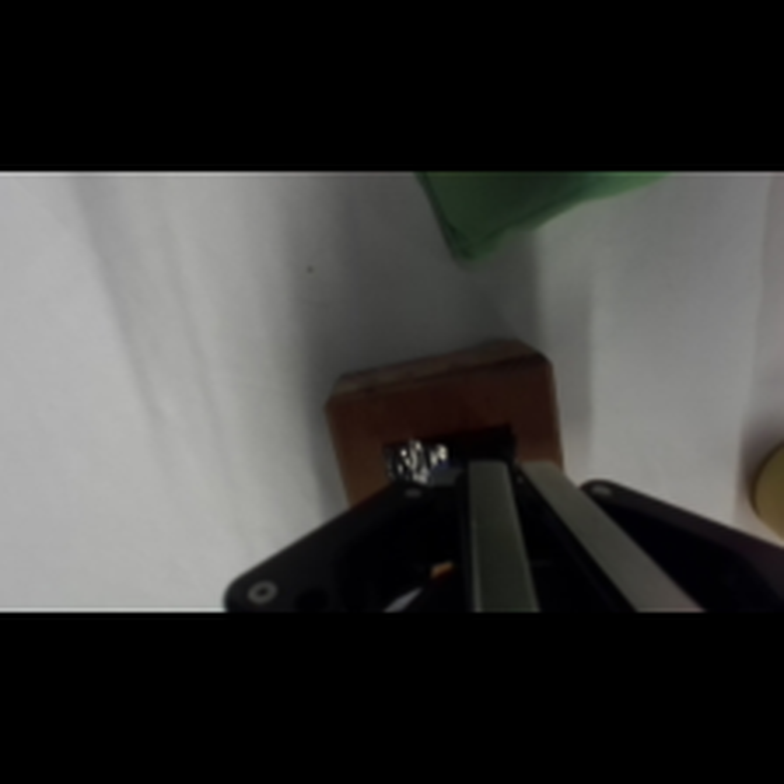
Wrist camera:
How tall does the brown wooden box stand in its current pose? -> It's 4.1 centimeters tall.
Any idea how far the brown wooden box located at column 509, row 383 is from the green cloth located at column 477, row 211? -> Roughly 7.4 centimeters.
